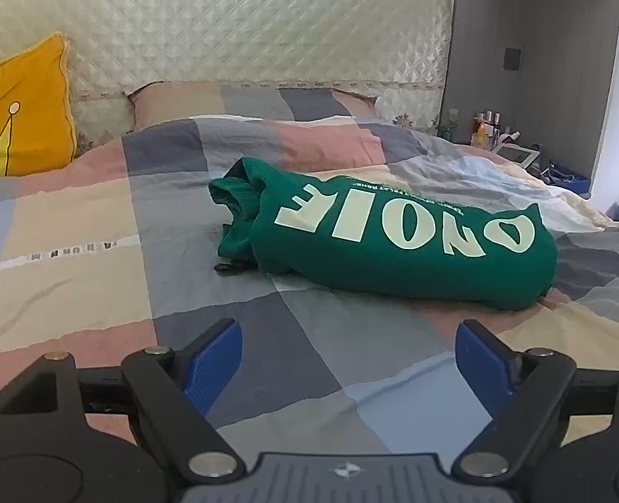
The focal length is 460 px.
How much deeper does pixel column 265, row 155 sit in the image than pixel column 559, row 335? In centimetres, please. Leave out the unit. 46.4
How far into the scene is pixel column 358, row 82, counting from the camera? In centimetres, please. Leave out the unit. 139.4
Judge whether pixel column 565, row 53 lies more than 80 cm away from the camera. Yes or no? Yes
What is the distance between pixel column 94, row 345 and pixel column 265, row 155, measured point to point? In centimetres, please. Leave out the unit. 62.0
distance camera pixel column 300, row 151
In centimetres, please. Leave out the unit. 100.6
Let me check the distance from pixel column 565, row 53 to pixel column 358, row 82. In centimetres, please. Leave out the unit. 72.1
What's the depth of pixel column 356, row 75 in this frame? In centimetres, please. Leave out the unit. 138.1
